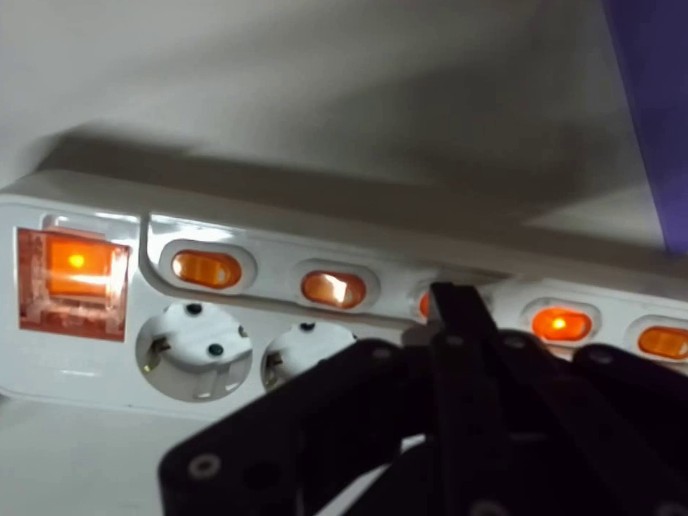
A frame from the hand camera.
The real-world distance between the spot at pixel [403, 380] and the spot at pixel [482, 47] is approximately 12.9 cm.
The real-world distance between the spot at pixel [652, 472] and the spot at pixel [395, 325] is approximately 11.2 cm.
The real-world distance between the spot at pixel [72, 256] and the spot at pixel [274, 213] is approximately 6.6 cm.
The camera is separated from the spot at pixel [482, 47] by 18.7 cm.
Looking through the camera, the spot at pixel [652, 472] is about 7.5 cm away.
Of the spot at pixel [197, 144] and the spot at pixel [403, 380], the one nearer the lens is the spot at pixel [403, 380].
